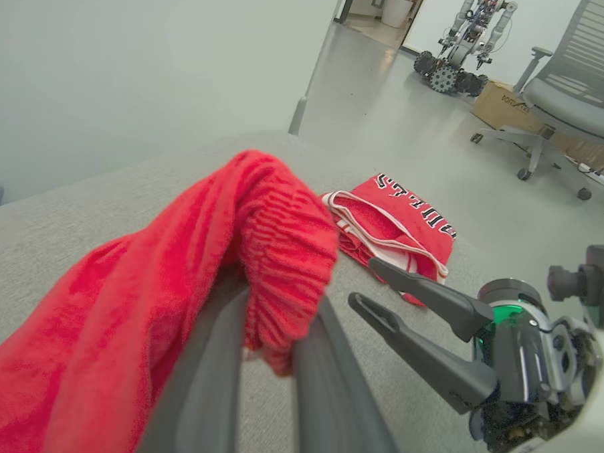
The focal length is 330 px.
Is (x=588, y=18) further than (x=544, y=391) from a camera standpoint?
Yes

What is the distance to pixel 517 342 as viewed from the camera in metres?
0.218

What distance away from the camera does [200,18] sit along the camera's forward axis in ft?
2.066

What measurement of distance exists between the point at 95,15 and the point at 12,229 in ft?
1.342

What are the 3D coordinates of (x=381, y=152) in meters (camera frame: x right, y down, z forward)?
(0.455, -0.428, 1.949)

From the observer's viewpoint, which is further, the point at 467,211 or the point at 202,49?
the point at 467,211

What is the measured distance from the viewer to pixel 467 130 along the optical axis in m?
2.698

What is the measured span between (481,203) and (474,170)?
36.9 centimetres

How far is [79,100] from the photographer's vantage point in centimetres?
53.2

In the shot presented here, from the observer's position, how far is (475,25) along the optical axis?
2.974 metres

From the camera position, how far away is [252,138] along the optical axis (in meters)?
0.569

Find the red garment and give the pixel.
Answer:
(148, 286)

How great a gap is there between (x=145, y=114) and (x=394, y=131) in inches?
73.94

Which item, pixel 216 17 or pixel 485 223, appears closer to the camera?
pixel 216 17

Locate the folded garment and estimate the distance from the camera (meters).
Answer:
[396,220], 0.408 meters

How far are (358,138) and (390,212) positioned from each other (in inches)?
64.59

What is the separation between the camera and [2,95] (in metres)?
0.429

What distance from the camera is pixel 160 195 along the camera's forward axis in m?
0.365

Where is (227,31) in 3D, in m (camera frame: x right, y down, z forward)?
(-0.166, -0.444, 0.705)
